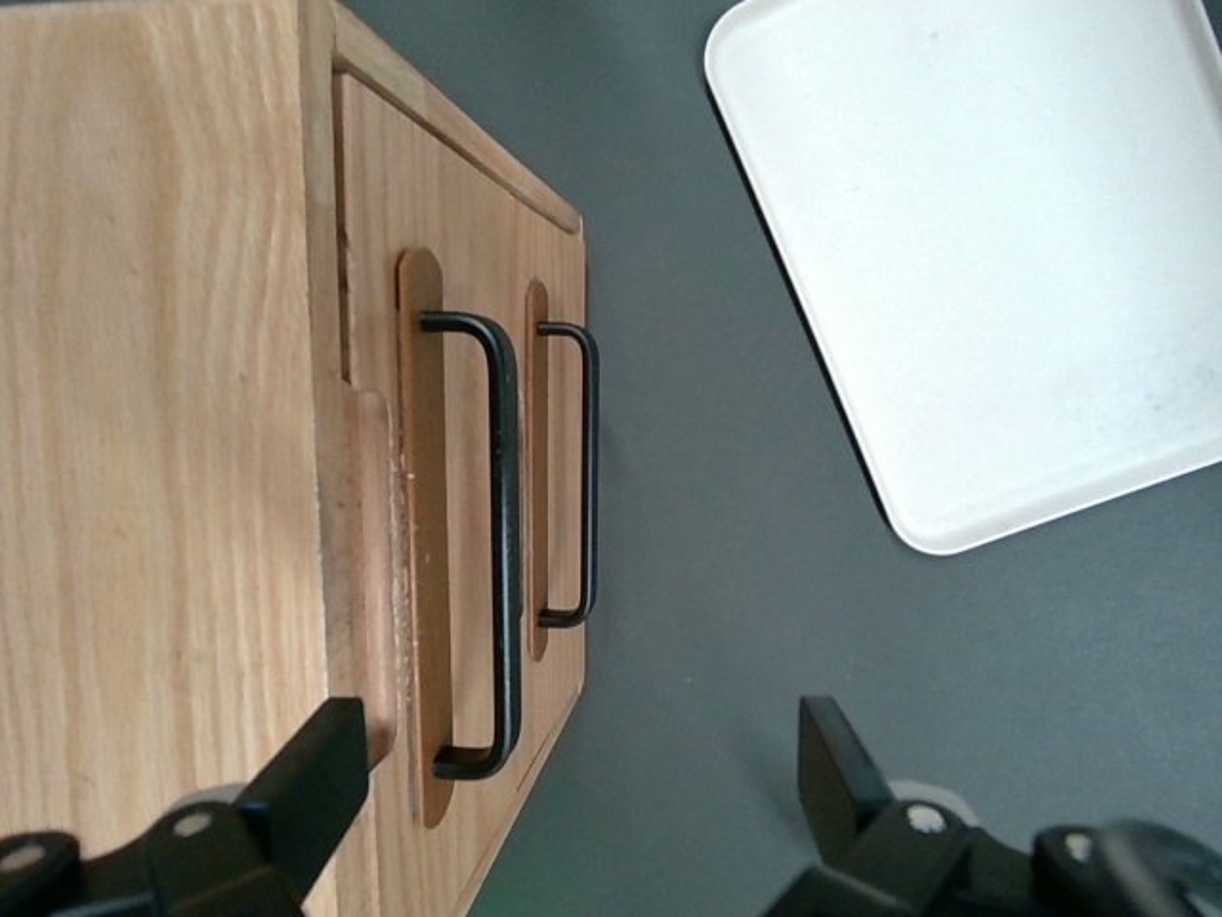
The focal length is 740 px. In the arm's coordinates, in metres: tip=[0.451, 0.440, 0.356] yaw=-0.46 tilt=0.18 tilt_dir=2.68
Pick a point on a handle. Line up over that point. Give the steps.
Handle: pixel (554, 329)
Where the gripper would land: (702, 466)
Error right in the picture ≈ -0.069 m
Error up in the picture ≈ 0.092 m
Picture right, in the arm's axes = (cos(yaw), sin(yaw)) = (cos(-0.46), sin(-0.46)) = (0.896, -0.444)
Picture up, in the arm's axes = (-sin(yaw), cos(yaw)) = (0.444, 0.896)
Move = error right * picture right + error up * picture up = -0.069 * (0.896, -0.444) + 0.092 * (0.444, 0.896) = (-0.021, 0.113) m
Target = tip + move = (0.451, 0.440) + (-0.021, 0.113) = (0.430, 0.553) m
Distance to move = sqrt((-0.021)^2 + 0.113^2) = 0.115 m
Lined up before the move (within 0.02 m)? 0.115 >= 0.02, so no
